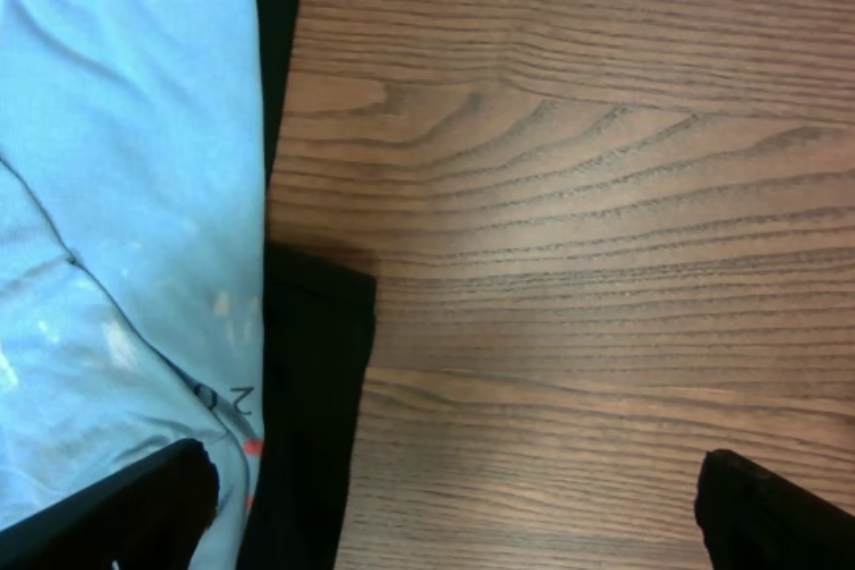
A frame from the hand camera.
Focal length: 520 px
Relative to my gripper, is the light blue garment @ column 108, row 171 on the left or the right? left
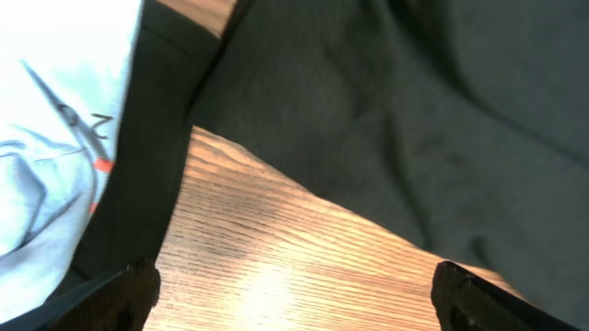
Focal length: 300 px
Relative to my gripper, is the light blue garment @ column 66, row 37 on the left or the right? left
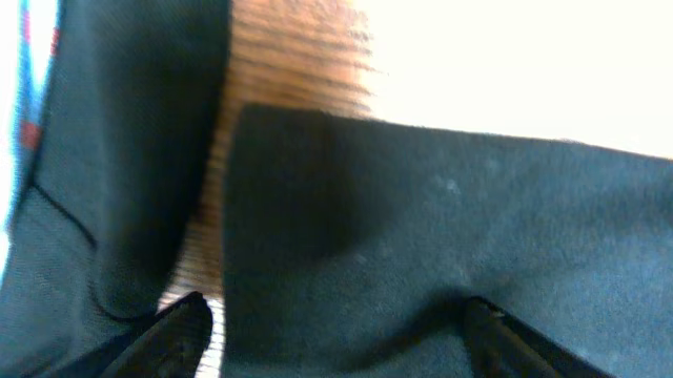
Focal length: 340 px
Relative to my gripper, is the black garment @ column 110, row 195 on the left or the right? left
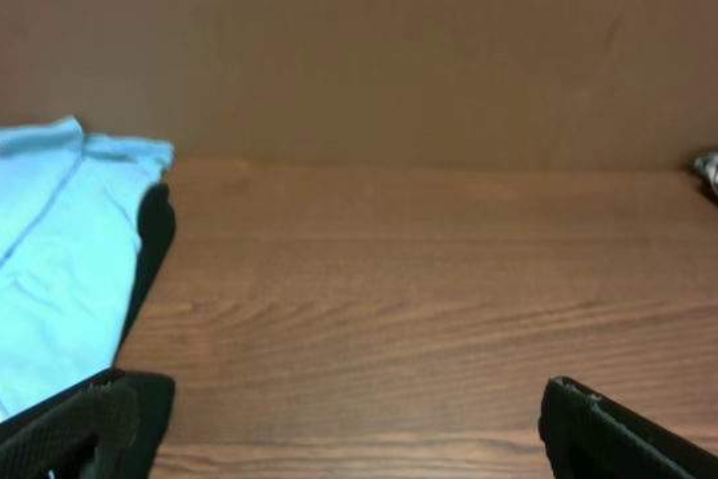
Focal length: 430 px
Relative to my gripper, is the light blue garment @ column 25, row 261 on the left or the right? left
